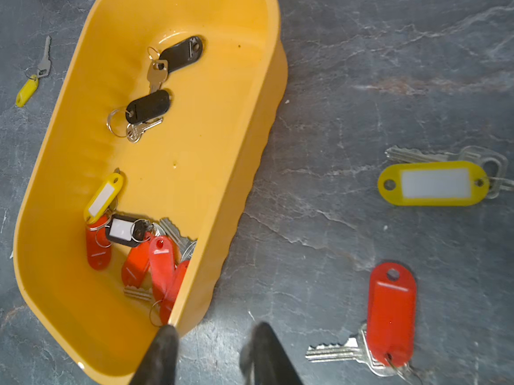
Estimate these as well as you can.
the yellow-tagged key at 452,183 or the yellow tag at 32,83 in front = yellow-tagged key
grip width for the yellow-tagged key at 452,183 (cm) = 2
